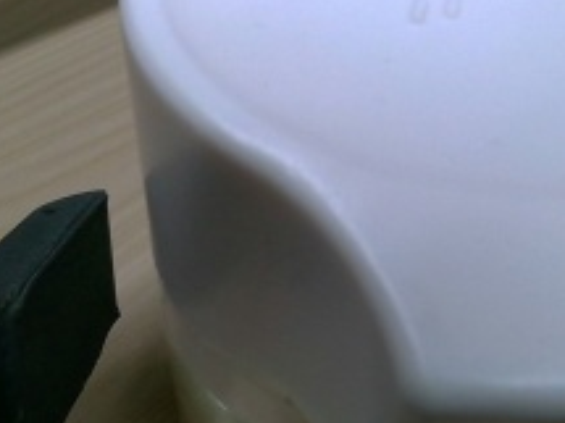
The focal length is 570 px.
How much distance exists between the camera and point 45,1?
248 millimetres

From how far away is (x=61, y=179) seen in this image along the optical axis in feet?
0.602

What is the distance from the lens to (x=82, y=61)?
8.83 inches

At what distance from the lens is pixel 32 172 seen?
0.185m

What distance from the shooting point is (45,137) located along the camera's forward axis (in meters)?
0.196

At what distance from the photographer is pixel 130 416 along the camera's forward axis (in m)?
0.126
